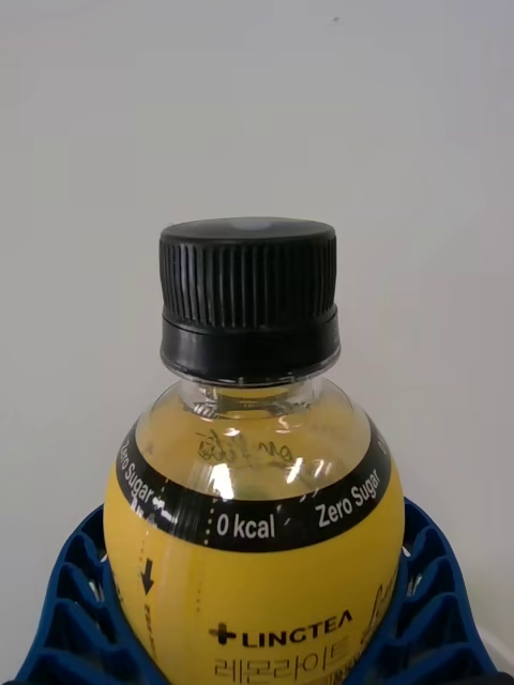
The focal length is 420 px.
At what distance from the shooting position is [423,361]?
24.2 cm

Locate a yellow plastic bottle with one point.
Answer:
(255,513)

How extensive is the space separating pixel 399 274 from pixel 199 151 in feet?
0.427

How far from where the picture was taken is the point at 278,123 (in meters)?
0.227

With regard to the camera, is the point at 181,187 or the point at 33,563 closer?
the point at 181,187

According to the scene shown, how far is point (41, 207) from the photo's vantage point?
0.773ft

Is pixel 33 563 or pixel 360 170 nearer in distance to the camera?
pixel 360 170

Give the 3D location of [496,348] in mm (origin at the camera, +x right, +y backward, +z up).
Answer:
(138, -240, -3)

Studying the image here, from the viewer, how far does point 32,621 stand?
0.924 feet

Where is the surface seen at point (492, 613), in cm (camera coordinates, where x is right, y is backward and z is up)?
(15.2, -26.8, -17.4)

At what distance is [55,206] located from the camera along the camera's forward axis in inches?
9.26

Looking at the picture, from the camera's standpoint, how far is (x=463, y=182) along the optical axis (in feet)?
0.746

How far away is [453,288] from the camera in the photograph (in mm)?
235

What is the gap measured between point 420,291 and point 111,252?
17.6 centimetres

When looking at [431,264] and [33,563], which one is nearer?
[431,264]

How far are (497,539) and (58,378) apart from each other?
0.945 feet

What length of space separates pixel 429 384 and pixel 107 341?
0.624 ft

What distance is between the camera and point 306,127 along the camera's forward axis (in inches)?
8.92
